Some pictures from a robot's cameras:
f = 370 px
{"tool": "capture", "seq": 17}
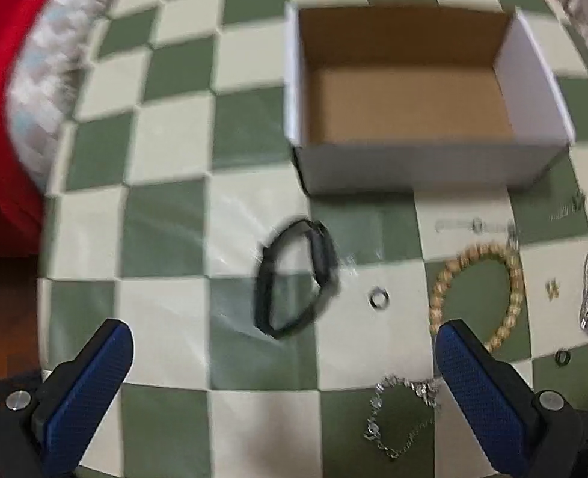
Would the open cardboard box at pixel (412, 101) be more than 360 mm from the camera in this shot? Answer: No.
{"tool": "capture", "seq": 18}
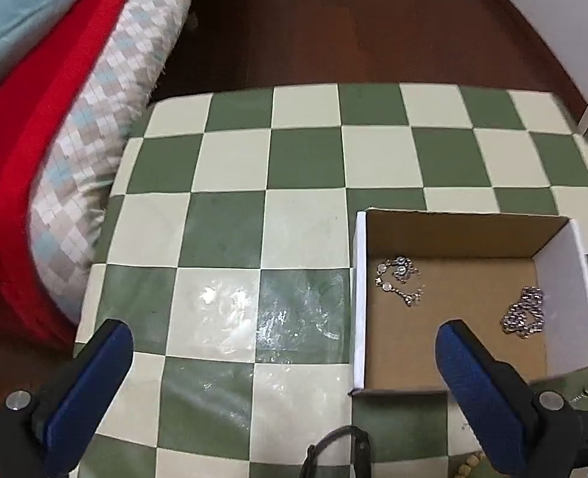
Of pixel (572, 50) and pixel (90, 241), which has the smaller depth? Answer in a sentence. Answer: Pixel (572, 50) and pixel (90, 241) differ in depth, and the closer of them is pixel (90, 241).
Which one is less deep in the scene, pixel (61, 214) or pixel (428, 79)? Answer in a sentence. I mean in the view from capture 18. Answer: Between pixel (61, 214) and pixel (428, 79), the lens is nearest to pixel (61, 214).
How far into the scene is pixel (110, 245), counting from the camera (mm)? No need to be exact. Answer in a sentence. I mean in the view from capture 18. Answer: Seen from the camera, pixel (110, 245) lies at a depth of 338 mm.
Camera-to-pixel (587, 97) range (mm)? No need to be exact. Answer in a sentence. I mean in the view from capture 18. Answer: The camera is separated from pixel (587, 97) by 861 mm.
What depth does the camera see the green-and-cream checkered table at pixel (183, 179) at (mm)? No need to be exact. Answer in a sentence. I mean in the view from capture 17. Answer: The distance from the camera to the green-and-cream checkered table at pixel (183, 179) comes out to 282 mm.
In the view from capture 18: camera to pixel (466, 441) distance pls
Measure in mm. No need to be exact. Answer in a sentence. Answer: Pixel (466, 441) lies at roughly 237 mm from the camera.
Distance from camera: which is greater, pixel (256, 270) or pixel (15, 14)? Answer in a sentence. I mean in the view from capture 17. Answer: Given pixel (256, 270) and pixel (15, 14), the farther one from the lens is pixel (15, 14).
